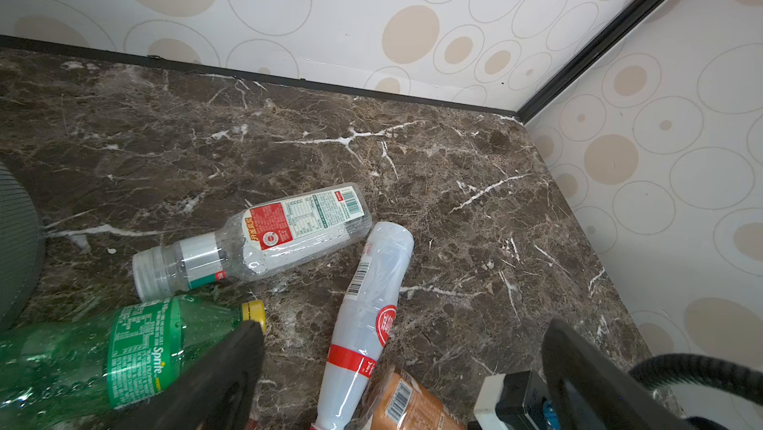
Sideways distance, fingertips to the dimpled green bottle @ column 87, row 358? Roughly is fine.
left: 20 cm
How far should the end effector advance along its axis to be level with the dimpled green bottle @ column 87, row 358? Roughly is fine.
5 cm
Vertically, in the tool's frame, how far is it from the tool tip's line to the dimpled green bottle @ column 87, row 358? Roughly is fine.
down: 9 cm
